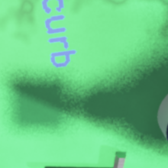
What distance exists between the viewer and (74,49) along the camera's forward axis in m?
0.151

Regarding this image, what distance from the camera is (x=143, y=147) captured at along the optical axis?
0.606 feet

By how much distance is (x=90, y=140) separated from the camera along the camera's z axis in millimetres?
179

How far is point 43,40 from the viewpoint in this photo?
0.147 meters

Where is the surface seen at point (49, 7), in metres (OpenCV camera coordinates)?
(-0.016, -0.036, 0.140)

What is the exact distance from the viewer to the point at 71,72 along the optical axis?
6.17 inches

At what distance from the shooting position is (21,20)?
141mm

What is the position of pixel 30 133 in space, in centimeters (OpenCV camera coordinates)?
(-3.2, 3.0, 17.3)

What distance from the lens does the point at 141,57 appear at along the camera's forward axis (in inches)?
6.18

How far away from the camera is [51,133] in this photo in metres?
0.174

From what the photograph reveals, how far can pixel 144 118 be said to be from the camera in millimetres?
175
